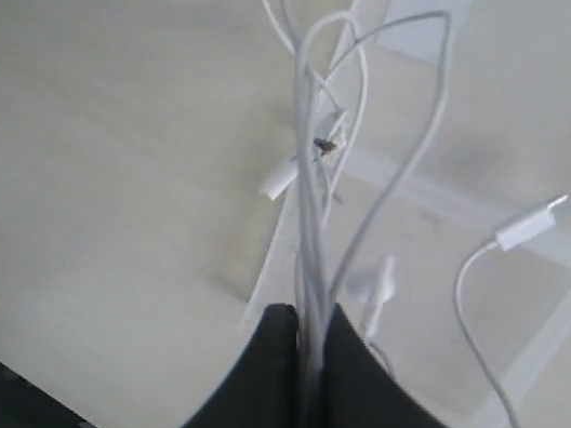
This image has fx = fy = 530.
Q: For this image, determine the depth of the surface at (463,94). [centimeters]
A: 18 centimeters.
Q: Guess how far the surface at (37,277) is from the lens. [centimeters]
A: 31 centimeters.
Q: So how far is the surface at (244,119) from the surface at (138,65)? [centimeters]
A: 5 centimeters.
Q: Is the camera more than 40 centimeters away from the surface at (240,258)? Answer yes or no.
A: No.
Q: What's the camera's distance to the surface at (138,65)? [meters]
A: 0.23 meters.
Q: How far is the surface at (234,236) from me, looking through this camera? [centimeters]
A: 24 centimeters.
